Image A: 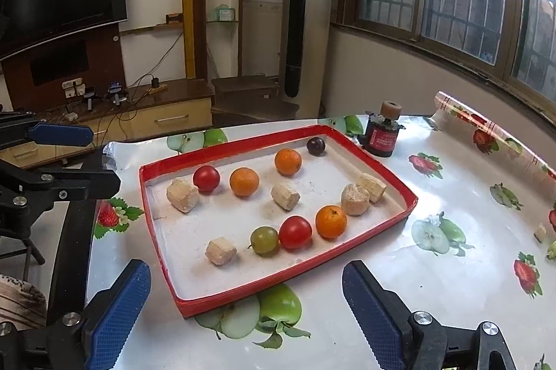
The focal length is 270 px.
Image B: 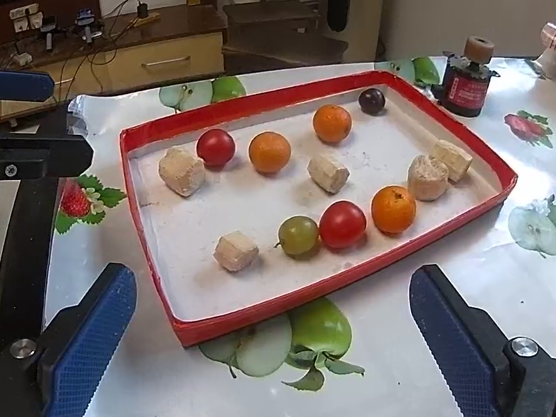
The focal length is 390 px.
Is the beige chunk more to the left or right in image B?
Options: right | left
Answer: left
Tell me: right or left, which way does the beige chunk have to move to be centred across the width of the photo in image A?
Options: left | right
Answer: right
